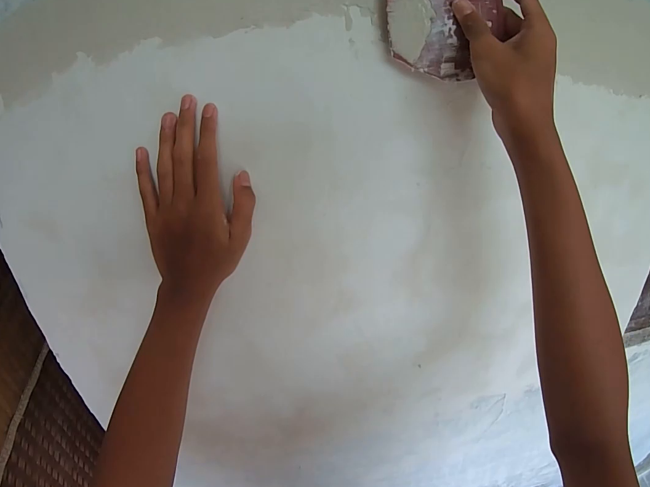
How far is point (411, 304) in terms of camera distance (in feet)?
1.394

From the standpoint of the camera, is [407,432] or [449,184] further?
[407,432]

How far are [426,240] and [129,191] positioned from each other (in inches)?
11.76

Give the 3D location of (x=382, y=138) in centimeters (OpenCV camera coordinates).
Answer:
(5.2, -9.7, 33.5)

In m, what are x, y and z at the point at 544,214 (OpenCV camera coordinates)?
(0.157, -0.026, 0.239)

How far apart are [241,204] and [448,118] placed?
0.672 feet

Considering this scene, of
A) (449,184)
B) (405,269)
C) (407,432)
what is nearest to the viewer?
(449,184)

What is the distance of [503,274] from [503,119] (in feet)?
0.776

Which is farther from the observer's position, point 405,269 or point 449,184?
point 405,269

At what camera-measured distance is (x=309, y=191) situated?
352 mm

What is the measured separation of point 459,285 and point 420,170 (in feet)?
0.498

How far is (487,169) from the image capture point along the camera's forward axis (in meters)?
0.356

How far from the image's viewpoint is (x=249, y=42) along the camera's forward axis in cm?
28.0

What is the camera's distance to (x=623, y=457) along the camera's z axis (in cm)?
18.5

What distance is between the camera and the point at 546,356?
25.4 centimetres

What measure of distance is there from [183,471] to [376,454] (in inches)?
13.81

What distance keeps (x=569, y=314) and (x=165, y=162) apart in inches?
13.46

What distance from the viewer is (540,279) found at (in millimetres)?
253

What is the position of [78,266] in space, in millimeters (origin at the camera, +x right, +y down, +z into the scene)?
(-261, 14, 338)

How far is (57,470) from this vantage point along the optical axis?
16.69 inches

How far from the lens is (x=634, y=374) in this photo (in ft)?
1.941

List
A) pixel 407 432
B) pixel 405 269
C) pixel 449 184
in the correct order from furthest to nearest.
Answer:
1. pixel 407 432
2. pixel 405 269
3. pixel 449 184
